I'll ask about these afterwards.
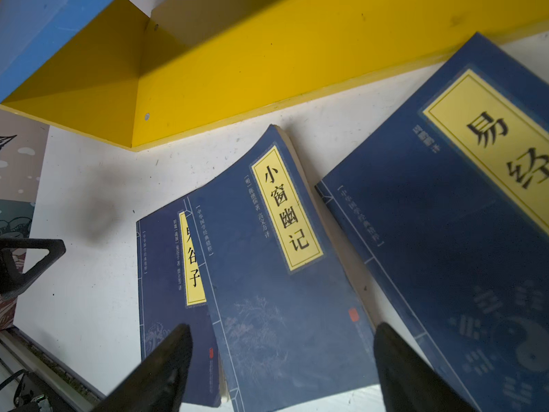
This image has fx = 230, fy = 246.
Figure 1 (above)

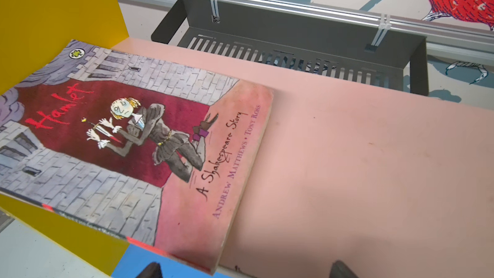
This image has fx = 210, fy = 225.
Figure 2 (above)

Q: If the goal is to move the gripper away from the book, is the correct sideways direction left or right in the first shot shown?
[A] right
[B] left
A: B
